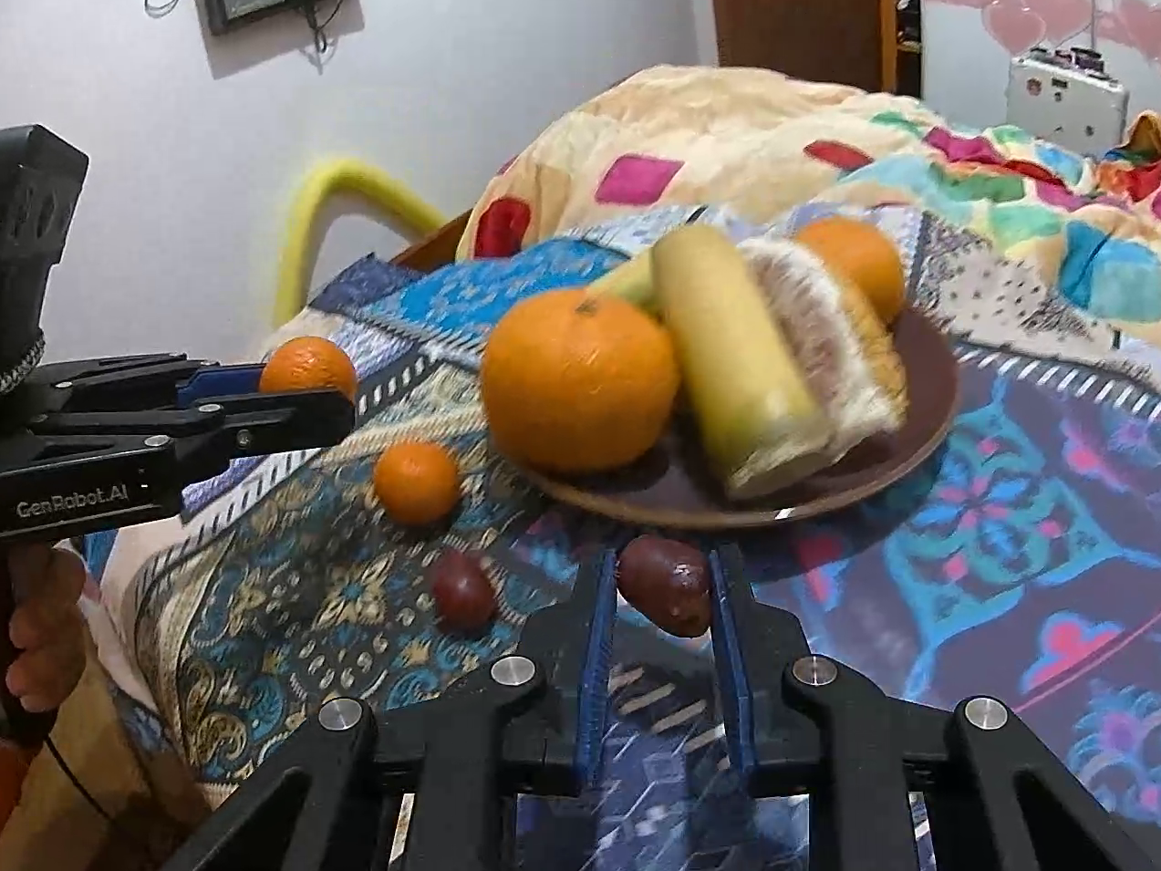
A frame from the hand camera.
Which way should I slide the crop box to centre the white case at (1063, 98), left or right?
a. right
b. left
a
If the white case at (1063, 98) were pushed to the left in the image, would it end up nearer the photo's centre?
a. no
b. yes
b
